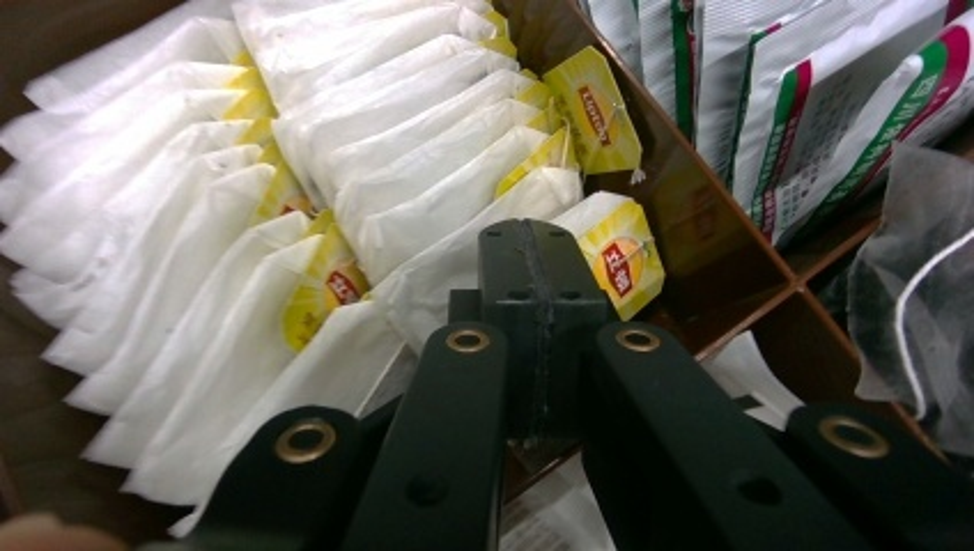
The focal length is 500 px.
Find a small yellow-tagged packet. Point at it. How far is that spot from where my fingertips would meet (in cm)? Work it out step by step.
Where the fingertips would meet: at (509, 254), depth ≈ 10.8 cm
Small yellow-tagged packet: at (582, 86), depth ≈ 11.5 cm
Forward = object depth - fingertip depth = 11.5 - 10.8 = 0.7 cm
Right of the fingertips ≈ 1.7 cm
Down from the fingertips ≈ -3.9 cm
Distance = sqrt(forward^2 + right^2 + down^2) = sqrt(0.7^2 + 1.7^2 + (-3.9)^2) = 4.3 cm
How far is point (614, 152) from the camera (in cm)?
11.6
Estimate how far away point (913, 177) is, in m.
0.085
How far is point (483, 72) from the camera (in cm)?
11.9
